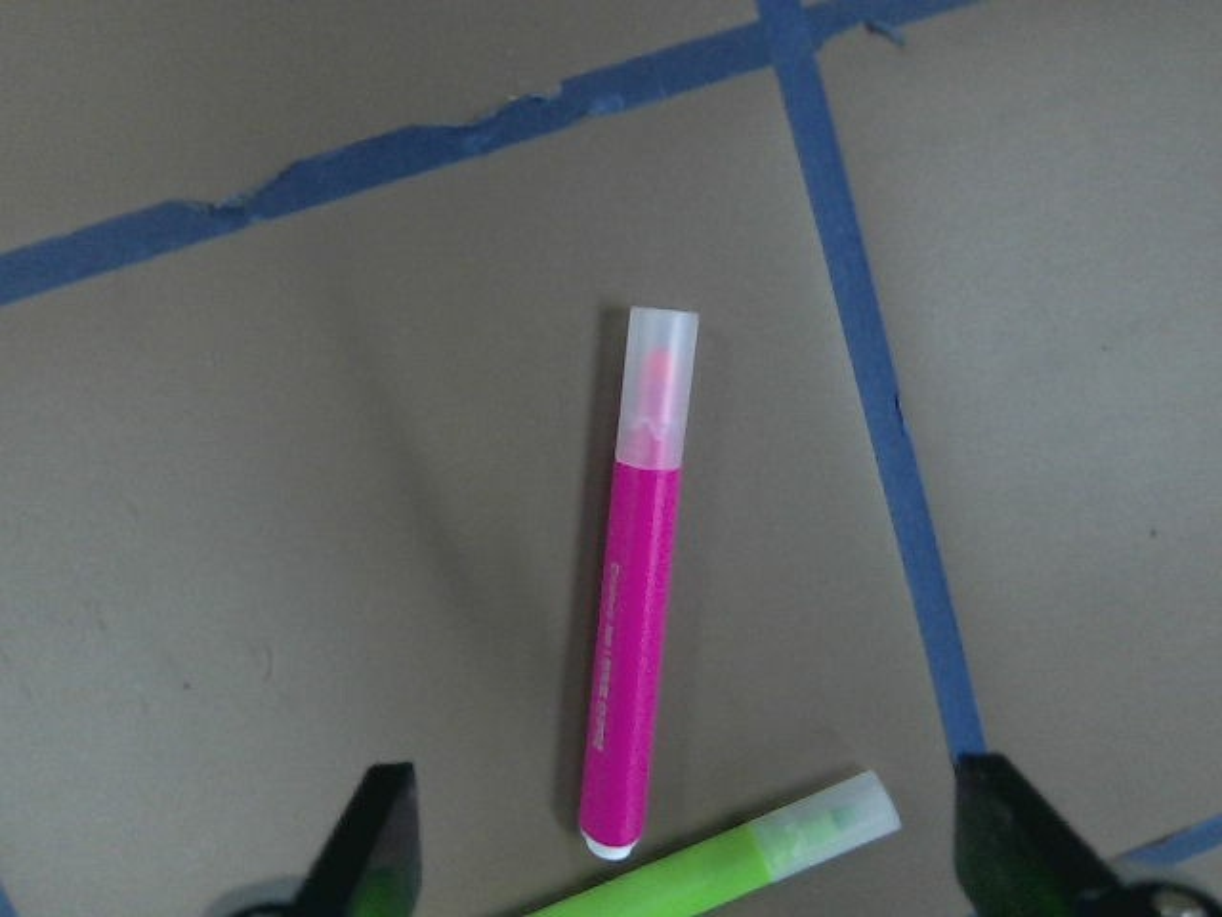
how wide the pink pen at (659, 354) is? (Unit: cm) Best guess: 1.5cm.
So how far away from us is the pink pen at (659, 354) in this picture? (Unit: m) Somewhere near 0.194m.
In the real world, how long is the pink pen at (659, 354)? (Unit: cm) I make the pink pen at (659, 354) about 13.1cm.
